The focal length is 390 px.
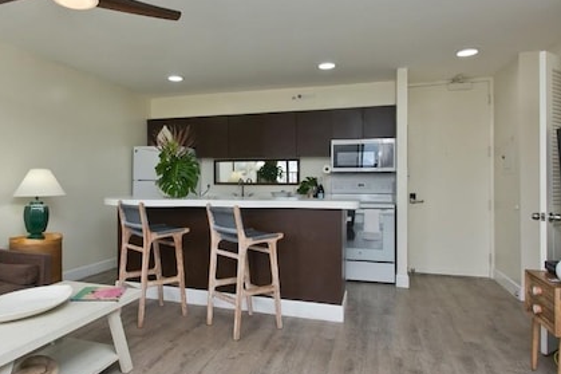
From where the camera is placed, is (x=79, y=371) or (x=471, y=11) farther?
(x=471, y=11)

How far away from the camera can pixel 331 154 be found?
5.04m

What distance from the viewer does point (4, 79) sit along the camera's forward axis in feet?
11.1

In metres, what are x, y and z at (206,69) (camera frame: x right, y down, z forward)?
(-0.86, -1.34, 4.39)

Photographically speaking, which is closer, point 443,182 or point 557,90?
point 557,90

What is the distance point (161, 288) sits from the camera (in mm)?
3561

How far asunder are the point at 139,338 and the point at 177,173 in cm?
134

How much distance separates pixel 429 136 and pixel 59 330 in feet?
15.4

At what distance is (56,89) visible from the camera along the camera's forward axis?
13.2ft

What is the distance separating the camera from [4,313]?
177cm

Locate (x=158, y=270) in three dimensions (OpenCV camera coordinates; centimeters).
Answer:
(-105, 71, 325)

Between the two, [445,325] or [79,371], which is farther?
[445,325]

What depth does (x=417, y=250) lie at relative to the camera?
17.4ft

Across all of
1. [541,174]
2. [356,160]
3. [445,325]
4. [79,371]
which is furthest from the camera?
[356,160]

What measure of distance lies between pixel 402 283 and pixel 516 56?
8.46 ft

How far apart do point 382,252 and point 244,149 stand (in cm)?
217

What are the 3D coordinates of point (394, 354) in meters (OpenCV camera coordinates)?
(0.74, 1.12, 2.78)

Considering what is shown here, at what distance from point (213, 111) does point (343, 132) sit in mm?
1881

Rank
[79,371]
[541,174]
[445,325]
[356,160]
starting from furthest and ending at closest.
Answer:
[356,160], [445,325], [541,174], [79,371]

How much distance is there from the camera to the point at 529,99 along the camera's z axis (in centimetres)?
409

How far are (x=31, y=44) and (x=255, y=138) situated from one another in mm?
2831

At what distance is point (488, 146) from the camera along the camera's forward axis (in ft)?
16.6

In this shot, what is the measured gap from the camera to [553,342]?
9.52ft
